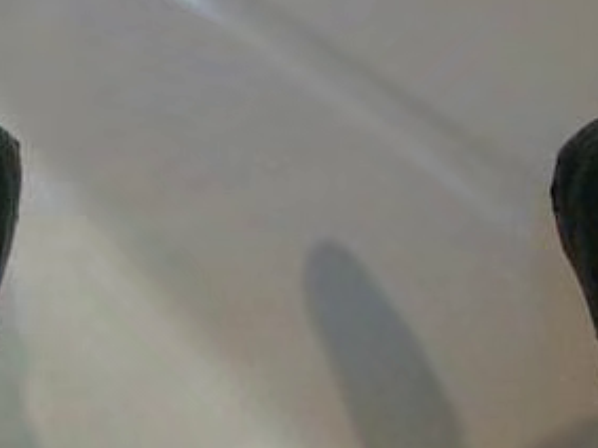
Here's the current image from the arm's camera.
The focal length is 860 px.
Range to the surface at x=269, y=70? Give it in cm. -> 18.6 cm
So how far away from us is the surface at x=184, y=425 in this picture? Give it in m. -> 0.259 m
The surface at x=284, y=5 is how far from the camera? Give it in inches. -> 6.9 in
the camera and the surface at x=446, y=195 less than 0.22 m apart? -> yes
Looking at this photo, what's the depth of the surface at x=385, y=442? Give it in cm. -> 19.4 cm
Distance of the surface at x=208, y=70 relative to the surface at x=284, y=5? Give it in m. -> 0.034 m
